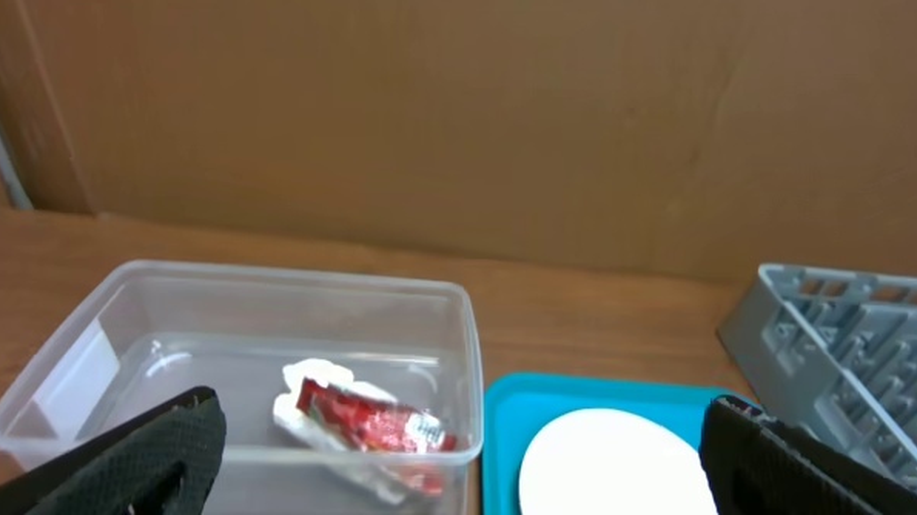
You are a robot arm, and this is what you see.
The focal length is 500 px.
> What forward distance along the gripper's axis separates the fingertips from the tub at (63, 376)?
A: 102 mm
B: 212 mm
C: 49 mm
B
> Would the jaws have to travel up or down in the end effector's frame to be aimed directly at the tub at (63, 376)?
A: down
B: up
A
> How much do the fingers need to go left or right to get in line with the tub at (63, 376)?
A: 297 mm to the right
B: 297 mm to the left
B
